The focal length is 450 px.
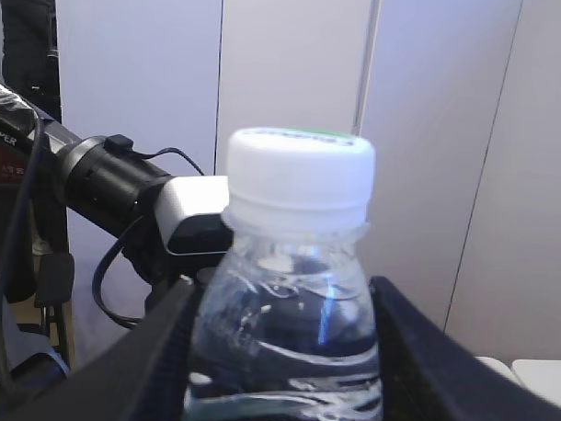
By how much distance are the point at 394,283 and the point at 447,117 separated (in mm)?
543

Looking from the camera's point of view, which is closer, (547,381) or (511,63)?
(547,381)

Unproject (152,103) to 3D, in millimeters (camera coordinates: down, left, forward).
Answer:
(-288, 344, 1208)

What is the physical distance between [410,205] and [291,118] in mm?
450

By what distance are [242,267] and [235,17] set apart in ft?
3.88

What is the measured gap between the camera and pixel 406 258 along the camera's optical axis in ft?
4.69

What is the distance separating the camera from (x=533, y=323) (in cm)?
146.0

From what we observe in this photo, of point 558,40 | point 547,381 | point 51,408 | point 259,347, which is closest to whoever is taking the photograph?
point 51,408

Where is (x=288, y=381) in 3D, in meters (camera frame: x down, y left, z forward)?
(0.035, -0.002, 0.093)

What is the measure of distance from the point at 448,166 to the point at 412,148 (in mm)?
132

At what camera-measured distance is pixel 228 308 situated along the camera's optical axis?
0.324 ft

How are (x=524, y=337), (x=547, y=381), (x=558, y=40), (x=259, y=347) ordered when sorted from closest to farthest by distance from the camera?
(x=259, y=347) → (x=547, y=381) → (x=558, y=40) → (x=524, y=337)

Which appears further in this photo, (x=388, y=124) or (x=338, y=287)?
(x=388, y=124)

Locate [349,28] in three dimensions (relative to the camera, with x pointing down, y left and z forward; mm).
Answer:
(-477, -182, 1172)

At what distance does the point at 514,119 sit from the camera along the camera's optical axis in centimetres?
128.4

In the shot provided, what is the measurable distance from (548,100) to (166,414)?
139.9 cm

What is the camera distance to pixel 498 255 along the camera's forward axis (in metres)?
1.42

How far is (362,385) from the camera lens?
9.7 cm

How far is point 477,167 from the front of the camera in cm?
135.0

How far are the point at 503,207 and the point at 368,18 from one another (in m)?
0.69

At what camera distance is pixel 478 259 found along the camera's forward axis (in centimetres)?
144.6

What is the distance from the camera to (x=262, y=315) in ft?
0.31
